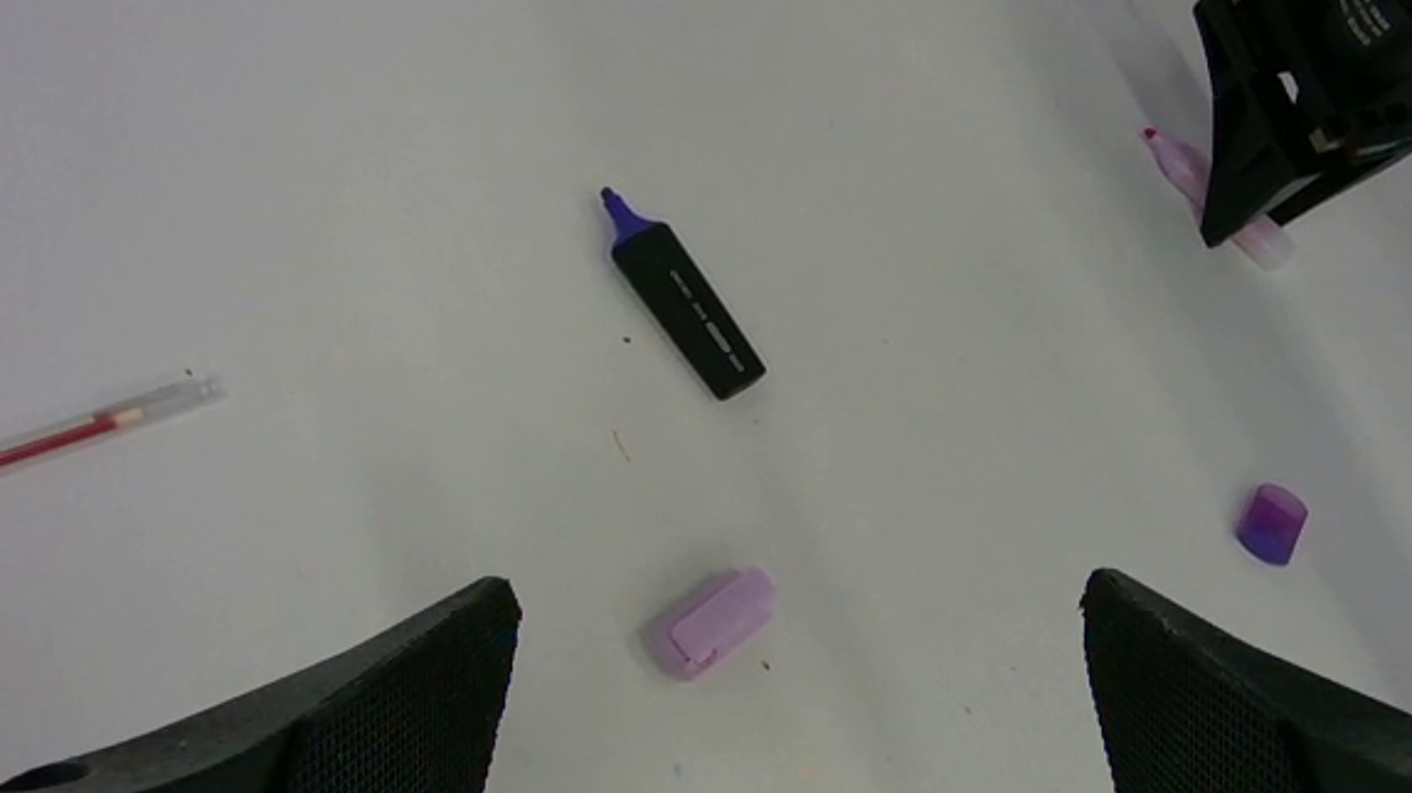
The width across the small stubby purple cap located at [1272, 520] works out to 2.7 centimetres.
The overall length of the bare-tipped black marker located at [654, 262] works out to 10.0 centimetres.
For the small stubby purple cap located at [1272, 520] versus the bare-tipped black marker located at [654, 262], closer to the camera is the bare-tipped black marker.
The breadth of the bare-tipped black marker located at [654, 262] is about 2.5 centimetres.
